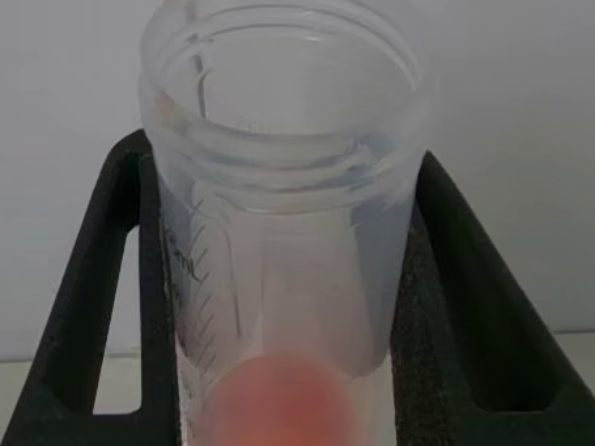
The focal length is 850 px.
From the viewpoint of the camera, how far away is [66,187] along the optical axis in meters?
0.343

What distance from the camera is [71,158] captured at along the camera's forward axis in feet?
1.091

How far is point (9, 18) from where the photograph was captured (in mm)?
289

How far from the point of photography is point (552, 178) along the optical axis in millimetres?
356

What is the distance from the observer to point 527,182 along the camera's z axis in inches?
14.03

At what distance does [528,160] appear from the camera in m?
0.349

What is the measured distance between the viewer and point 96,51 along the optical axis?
0.300m

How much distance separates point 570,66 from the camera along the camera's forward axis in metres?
0.319
